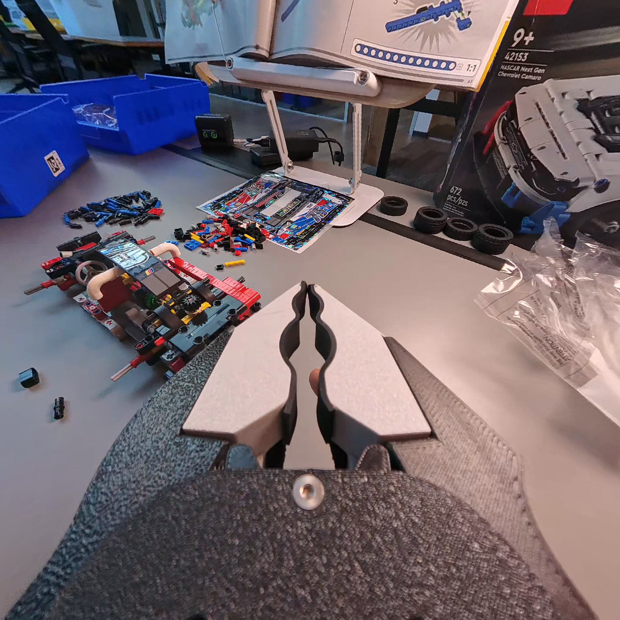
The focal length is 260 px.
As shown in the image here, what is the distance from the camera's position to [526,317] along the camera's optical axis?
0.199 metres

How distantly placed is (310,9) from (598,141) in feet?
1.061

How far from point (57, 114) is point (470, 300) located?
28.14 inches

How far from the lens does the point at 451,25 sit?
242 mm

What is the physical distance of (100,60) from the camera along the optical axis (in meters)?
2.583

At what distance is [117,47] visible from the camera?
8.388 feet

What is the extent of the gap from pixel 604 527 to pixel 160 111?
2.843 feet

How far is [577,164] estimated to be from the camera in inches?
11.04

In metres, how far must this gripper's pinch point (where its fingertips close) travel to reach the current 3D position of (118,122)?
0.623

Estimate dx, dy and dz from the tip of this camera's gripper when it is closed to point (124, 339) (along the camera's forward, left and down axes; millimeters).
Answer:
(85, 169, 41)

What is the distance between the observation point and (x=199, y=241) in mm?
343

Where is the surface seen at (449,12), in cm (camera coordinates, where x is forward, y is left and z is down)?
(24.0, -12.9, -27.5)

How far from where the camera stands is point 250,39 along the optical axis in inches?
12.26

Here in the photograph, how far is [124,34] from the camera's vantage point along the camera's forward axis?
3295 mm

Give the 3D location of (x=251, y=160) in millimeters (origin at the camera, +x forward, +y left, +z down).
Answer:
(569, 129, -327)

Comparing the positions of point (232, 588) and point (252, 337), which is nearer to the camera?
point (232, 588)

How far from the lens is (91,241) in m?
0.292

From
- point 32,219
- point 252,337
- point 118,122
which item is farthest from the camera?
point 118,122

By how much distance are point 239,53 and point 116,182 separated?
31.2cm

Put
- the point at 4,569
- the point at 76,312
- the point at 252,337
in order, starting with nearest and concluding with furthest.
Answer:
the point at 252,337 < the point at 4,569 < the point at 76,312

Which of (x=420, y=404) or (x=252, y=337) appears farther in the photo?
(x=252, y=337)

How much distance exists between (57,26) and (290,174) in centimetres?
503.7

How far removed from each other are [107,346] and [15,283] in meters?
0.162

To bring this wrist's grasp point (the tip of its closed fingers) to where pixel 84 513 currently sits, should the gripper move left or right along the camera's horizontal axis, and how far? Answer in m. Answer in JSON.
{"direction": "left", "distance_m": 0.044}

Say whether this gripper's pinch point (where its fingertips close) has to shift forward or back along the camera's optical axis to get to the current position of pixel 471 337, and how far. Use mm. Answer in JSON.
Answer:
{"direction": "forward", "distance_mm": 97}

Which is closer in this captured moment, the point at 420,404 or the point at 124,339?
the point at 420,404

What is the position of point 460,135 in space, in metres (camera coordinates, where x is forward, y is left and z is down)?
(0.369, -0.214, -0.248)
